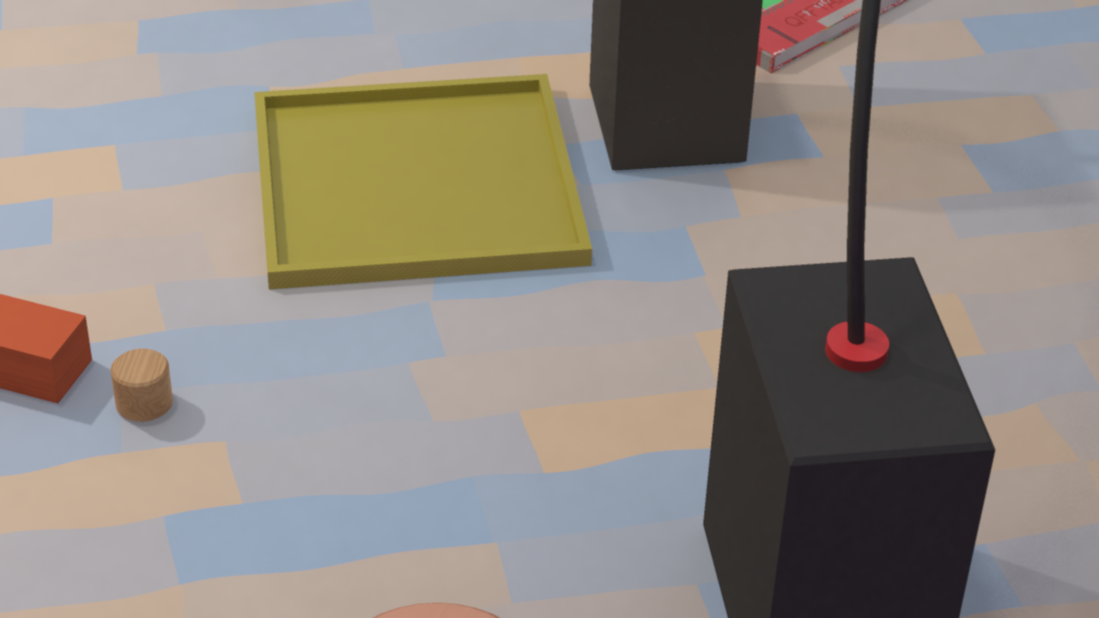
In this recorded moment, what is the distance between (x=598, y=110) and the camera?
3.652ft

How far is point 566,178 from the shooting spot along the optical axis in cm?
106.4

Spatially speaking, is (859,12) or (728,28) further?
(859,12)

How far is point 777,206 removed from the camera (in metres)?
1.07

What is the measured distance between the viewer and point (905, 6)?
121.2 centimetres

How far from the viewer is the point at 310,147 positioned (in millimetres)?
1091

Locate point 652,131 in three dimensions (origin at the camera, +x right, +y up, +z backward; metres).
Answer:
(0.051, 0.088, -1.072)

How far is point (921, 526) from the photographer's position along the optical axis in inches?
29.82

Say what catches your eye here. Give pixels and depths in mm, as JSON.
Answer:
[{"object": "tray", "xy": [415, 182], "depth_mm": 1070}]

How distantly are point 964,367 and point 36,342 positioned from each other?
413 mm

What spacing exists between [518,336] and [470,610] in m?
0.20

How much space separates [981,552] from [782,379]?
17.9 centimetres

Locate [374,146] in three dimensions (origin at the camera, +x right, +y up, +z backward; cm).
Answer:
(-8.8, 8.2, -109.3)

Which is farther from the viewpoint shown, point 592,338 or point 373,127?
point 373,127

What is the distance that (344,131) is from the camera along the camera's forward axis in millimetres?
1102

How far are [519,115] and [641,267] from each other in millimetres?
133

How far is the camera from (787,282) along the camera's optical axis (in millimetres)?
801

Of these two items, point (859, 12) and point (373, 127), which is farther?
point (859, 12)
